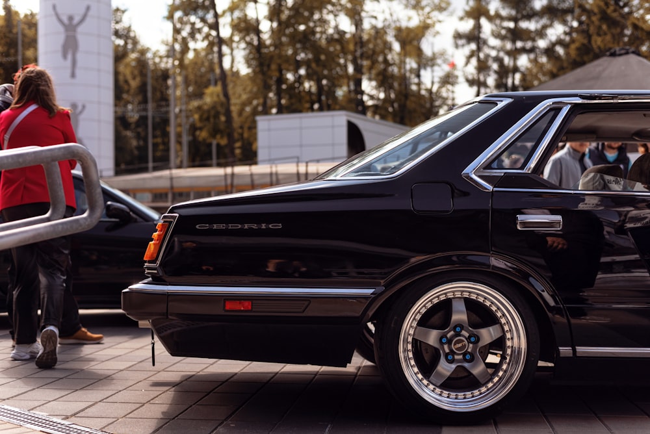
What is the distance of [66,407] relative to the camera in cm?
418

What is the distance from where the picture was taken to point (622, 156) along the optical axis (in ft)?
23.3

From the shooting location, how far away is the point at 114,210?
271 inches

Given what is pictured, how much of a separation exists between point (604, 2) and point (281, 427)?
30831 mm

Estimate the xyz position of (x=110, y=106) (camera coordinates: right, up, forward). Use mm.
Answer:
(-9429, 4879, 34656)

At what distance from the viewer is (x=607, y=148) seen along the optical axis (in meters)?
6.88

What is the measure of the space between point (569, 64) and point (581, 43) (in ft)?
20.2

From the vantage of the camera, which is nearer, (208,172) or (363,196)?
(363,196)

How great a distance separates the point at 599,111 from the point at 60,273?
12.0ft

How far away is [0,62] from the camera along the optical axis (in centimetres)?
5438

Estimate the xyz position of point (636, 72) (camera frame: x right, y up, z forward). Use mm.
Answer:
(4856, 2253, 12266)

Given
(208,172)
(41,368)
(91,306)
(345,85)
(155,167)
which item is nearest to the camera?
(41,368)

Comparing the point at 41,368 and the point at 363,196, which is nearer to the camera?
the point at 363,196

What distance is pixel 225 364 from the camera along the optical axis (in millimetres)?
5426

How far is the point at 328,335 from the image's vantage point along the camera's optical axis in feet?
12.2

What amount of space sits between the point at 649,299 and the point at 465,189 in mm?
1022

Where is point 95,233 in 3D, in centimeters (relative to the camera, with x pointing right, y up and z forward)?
(-204, -15, 701)

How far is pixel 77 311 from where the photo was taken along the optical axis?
20.1 feet

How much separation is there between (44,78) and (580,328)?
156 inches

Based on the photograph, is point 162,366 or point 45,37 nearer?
point 162,366

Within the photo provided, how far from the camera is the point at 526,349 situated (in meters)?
3.78

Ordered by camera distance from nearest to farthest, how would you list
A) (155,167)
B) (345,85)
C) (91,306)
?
(91,306), (345,85), (155,167)

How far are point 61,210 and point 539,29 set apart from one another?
46.5m
